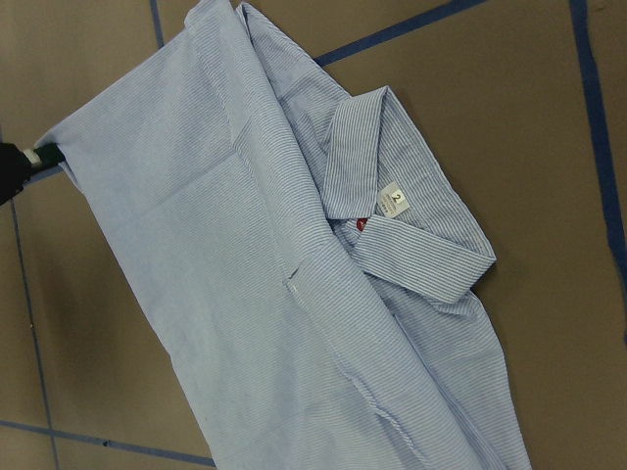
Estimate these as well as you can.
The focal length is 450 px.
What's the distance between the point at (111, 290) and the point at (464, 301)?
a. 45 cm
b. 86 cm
a.
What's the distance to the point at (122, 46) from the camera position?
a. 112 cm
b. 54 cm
b.
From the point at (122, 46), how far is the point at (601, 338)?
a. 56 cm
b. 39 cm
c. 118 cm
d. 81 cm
a.
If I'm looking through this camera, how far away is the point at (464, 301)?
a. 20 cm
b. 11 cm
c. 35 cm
c.
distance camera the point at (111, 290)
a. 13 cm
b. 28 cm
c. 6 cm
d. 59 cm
d.
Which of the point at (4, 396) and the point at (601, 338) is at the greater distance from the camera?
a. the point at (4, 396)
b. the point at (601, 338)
a.
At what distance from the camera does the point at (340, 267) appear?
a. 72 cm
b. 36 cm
b.
